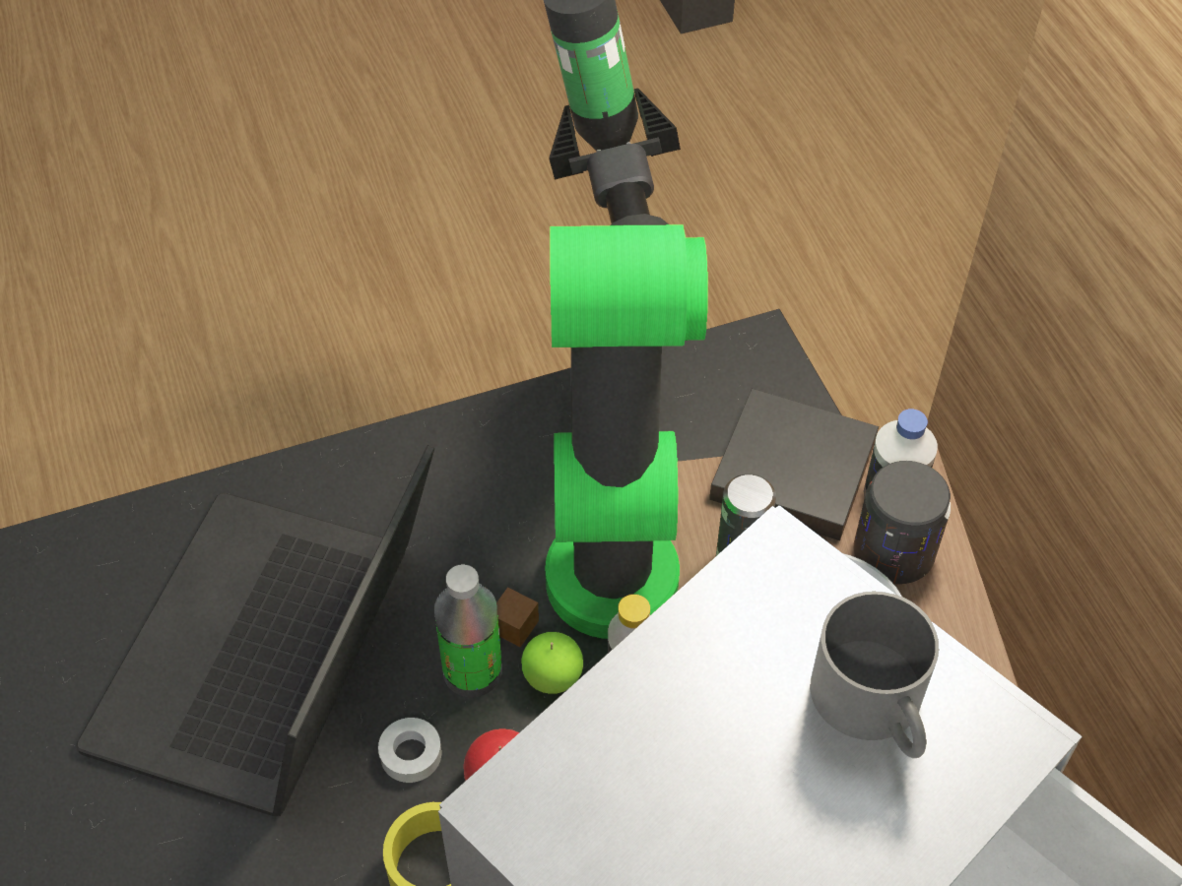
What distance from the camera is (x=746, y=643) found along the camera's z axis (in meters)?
1.296

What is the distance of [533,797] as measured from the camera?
1.216 m

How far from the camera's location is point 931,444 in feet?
5.557

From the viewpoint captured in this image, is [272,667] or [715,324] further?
[715,324]

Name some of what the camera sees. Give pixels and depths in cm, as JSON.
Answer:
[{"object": "box", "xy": [800, 459], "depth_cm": 177.2}, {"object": "jar", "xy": [903, 521], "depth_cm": 162.3}]

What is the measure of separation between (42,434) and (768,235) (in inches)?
54.09

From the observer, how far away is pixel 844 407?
2840 mm

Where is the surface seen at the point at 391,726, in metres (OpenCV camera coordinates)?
(-0.196, 0.279, 1.591)

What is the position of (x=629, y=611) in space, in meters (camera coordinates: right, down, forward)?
(0.037, 0.160, 1.531)

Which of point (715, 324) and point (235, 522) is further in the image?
point (715, 324)

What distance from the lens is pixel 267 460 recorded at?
180.8 cm

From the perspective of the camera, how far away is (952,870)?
1183mm

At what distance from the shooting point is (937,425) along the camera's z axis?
2270mm

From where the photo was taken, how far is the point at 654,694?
1.268 meters

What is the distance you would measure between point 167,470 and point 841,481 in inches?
55.42

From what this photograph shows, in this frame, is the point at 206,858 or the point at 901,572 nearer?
the point at 206,858

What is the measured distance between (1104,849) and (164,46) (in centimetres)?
275.7

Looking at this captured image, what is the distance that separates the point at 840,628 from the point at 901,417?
1.517 ft
